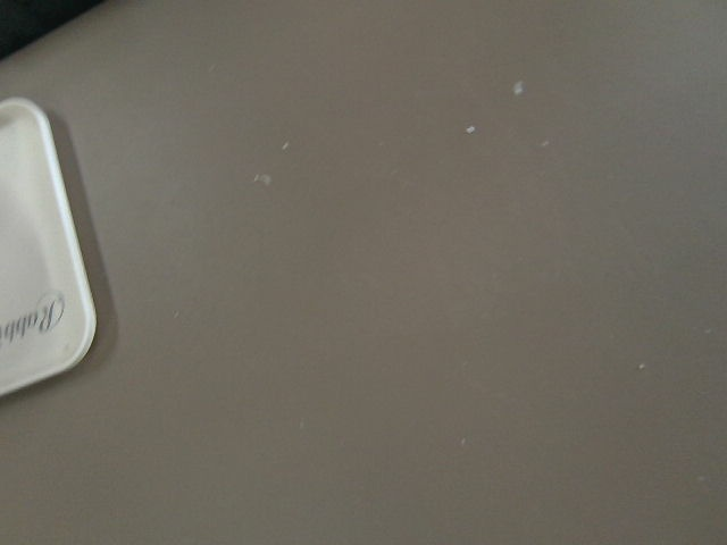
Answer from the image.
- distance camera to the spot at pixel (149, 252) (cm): 37.0
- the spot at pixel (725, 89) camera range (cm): 26.5
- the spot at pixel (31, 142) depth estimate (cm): 41.9
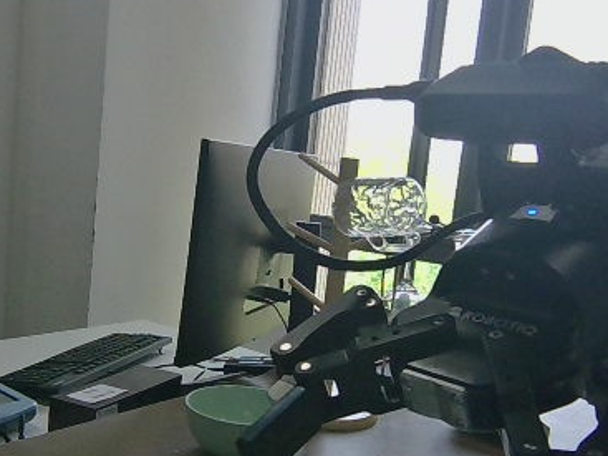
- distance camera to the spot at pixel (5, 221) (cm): 260.8
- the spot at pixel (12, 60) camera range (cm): 256.1
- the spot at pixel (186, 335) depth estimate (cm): 104.9
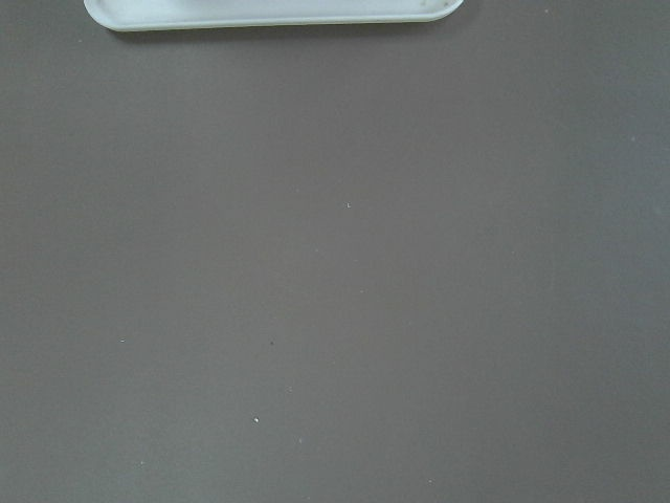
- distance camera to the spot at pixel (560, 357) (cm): 35.3
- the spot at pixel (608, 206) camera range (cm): 35.1
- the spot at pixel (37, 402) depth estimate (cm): 39.8
